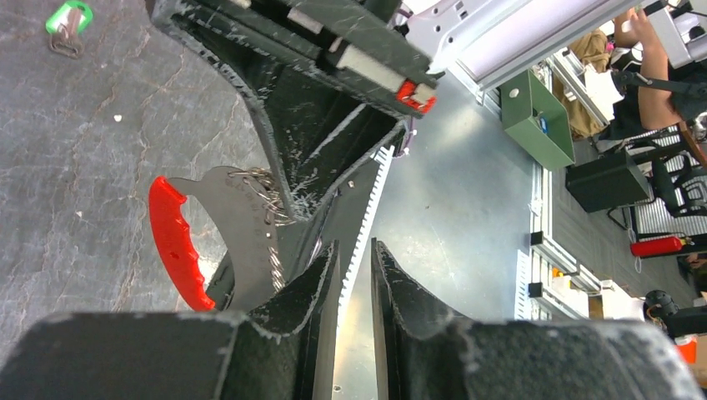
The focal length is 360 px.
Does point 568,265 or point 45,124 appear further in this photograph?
point 568,265

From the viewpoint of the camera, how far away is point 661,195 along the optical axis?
316.1 centimetres

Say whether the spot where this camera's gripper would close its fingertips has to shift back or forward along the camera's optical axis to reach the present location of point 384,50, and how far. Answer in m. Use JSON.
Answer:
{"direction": "back", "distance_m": 0.030}

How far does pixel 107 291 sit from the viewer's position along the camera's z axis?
0.300 m

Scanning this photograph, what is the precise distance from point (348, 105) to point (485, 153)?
0.636m

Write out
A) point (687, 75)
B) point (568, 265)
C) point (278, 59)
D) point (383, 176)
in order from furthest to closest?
point (687, 75) → point (568, 265) → point (383, 176) → point (278, 59)

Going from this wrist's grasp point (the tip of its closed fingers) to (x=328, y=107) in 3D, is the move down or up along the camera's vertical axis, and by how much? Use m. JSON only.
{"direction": "up", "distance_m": 0.058}

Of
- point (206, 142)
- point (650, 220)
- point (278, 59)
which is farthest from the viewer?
point (650, 220)

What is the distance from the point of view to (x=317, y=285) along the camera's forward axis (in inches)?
3.71

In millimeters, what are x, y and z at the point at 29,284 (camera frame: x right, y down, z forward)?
(-251, 64, 272)

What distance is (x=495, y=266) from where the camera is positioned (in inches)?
25.17

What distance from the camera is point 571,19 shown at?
0.642m

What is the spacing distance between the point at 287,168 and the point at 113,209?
24.3cm

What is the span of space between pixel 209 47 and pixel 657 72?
1.420m

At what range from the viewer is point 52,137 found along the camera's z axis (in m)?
0.306

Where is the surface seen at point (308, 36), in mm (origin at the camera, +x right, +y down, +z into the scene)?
(-17, -54, 117)

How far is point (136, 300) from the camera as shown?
31.0 centimetres

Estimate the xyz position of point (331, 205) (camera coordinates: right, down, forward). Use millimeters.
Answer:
(-35, 6, 459)

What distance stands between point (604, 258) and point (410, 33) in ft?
10.932

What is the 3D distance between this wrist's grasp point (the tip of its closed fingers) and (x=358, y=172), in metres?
0.357

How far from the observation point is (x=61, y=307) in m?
0.279

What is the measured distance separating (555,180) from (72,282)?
311.6 cm

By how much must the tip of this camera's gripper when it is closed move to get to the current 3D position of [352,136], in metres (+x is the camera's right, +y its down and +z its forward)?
(-0.001, -0.048, 0.015)

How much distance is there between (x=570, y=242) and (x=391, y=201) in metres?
2.661

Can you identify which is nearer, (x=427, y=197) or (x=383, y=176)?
(x=383, y=176)

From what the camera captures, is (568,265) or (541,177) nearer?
(568,265)

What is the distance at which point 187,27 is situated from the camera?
10.0cm
